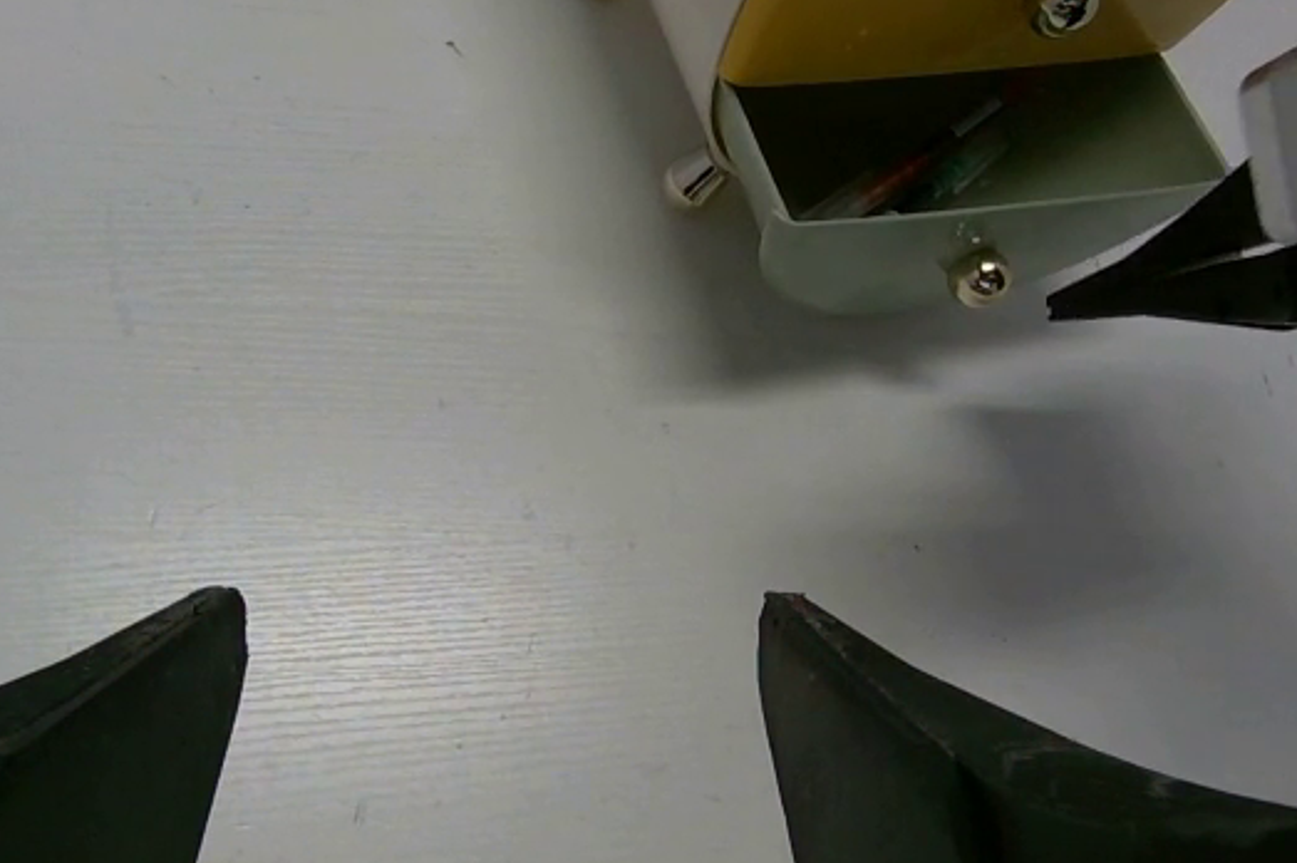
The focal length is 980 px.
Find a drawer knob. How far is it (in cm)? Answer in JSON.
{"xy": [1065, 3], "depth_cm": 32.3}
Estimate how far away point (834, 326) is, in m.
0.43
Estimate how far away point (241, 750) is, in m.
0.31
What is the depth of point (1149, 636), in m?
0.41
